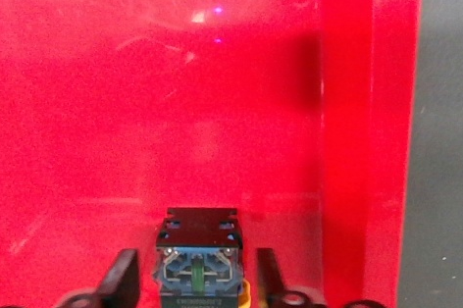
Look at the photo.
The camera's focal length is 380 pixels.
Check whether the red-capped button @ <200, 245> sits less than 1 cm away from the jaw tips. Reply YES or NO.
NO

